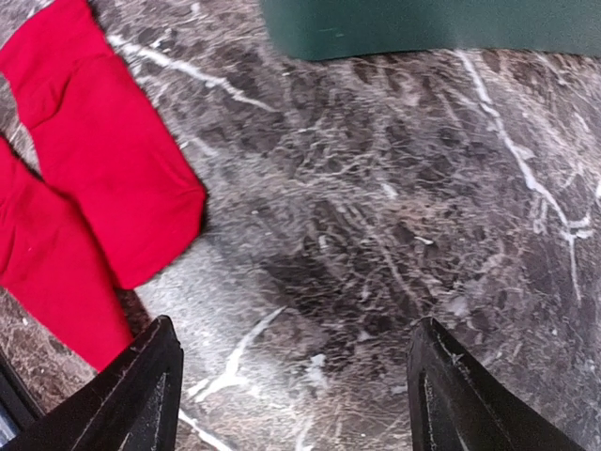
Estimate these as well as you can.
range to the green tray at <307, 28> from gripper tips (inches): 4.7
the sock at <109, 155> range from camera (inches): 5.8
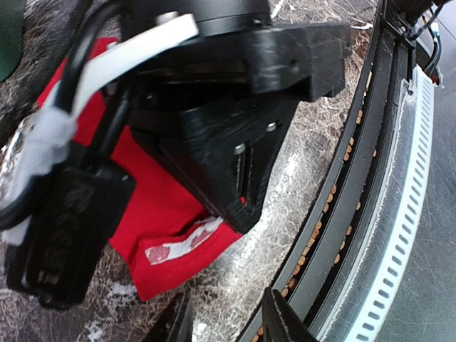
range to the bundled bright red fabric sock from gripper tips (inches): 2.1
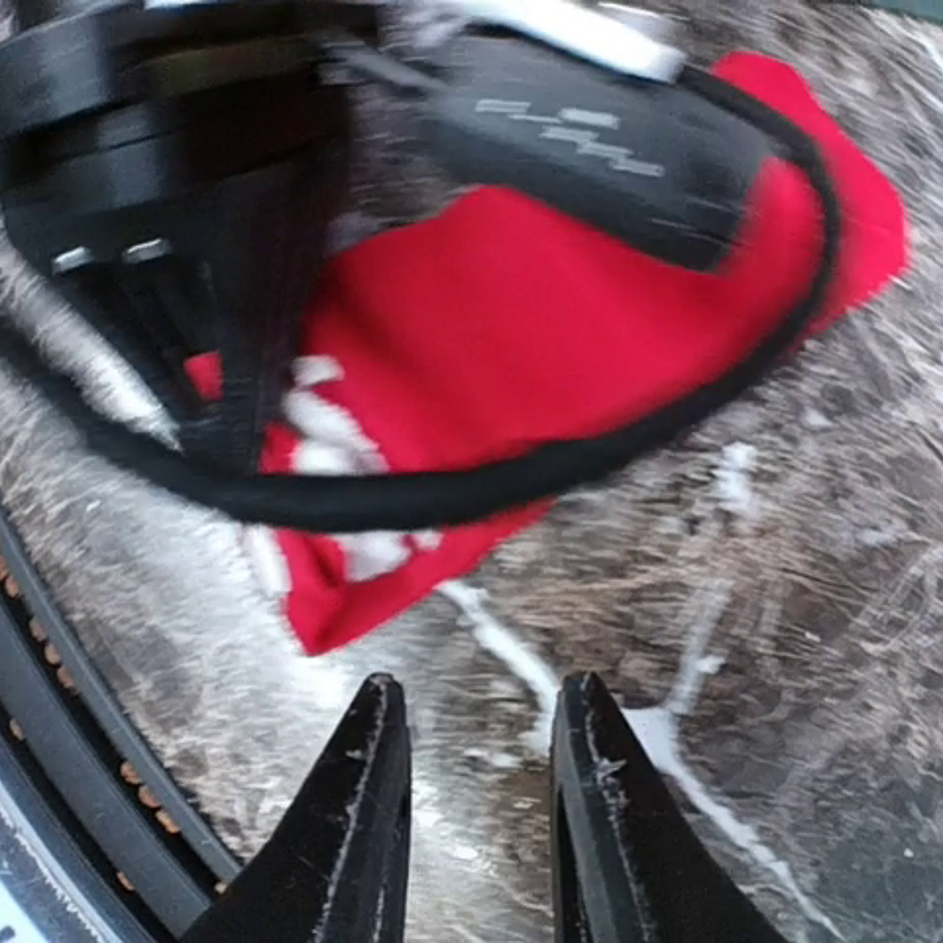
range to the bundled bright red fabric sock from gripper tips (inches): 4.0
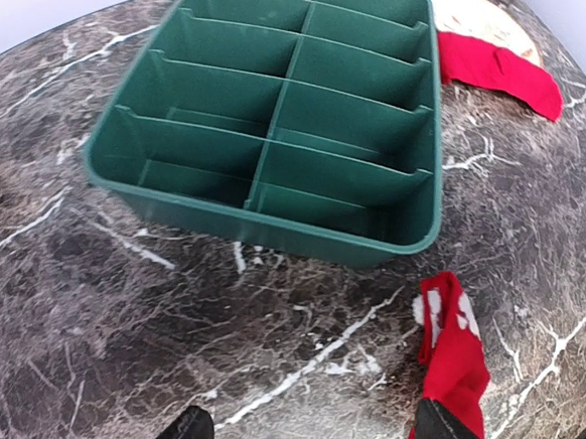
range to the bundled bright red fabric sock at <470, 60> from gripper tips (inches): 16.1
